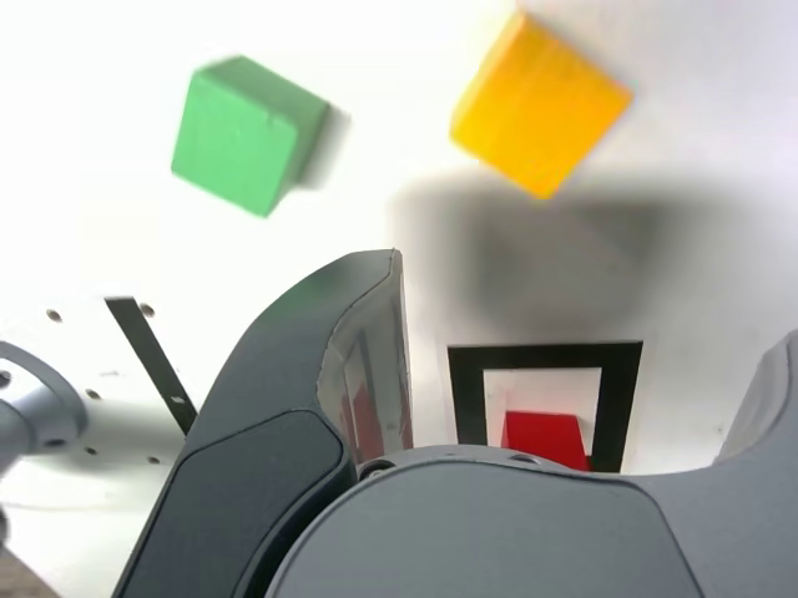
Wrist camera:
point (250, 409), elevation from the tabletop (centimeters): 15.1
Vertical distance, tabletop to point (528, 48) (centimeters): 4.0
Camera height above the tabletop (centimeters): 20.0
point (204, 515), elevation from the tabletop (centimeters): 16.8
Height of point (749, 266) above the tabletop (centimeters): 0.0
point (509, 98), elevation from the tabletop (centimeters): 4.0
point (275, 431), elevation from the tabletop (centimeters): 15.5
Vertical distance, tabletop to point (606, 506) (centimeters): 16.6
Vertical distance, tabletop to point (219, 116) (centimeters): 4.0
